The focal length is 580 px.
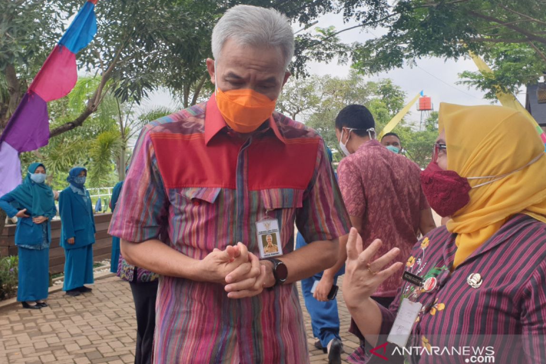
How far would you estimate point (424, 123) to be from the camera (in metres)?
61.1

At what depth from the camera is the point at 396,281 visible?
3.73 meters

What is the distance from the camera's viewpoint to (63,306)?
8292 mm

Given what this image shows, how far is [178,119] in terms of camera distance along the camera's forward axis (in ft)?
6.84

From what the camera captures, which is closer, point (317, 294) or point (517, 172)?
point (517, 172)

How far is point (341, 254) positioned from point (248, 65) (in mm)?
2054

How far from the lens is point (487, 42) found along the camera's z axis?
934 cm

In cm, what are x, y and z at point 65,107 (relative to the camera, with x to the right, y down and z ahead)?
(-626, -226, 1762)

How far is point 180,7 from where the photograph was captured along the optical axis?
883cm

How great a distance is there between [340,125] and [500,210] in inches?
105

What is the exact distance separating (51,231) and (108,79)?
3.04 meters

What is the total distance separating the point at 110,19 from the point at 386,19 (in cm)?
395

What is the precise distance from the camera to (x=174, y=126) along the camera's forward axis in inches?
80.4

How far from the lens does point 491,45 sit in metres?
9.93

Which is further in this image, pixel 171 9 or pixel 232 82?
pixel 171 9

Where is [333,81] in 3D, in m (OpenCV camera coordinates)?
(3.86, -6.47, 37.35)

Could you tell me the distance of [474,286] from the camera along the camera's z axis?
70.6 inches

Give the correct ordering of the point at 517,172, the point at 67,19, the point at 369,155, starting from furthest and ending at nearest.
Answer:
the point at 67,19, the point at 369,155, the point at 517,172

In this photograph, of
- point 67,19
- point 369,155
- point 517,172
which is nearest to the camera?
point 517,172

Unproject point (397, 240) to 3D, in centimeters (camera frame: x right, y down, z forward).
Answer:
(82, 38, 380)

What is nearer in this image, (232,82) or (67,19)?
(232,82)

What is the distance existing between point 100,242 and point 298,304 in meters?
11.0

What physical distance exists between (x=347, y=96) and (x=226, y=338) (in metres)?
36.6
